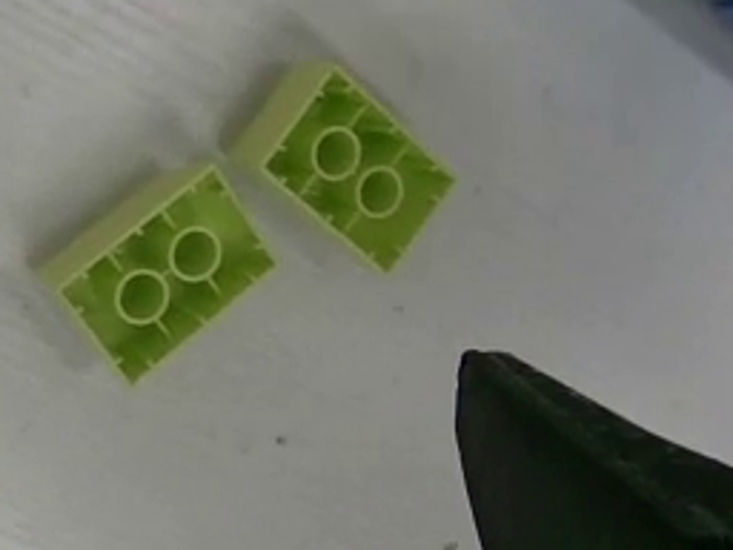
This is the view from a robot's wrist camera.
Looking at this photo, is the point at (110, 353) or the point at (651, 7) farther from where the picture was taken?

I think the point at (651, 7).

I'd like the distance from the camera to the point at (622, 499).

Estimated at 10.3 centimeters.

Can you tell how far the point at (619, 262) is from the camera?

35.5 centimeters from the camera.

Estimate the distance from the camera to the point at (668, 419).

It's roughly 37.9 centimeters from the lens.

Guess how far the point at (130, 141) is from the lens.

That's 26.8 centimeters.

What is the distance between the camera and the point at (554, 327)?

Looks like 34.8 centimeters.

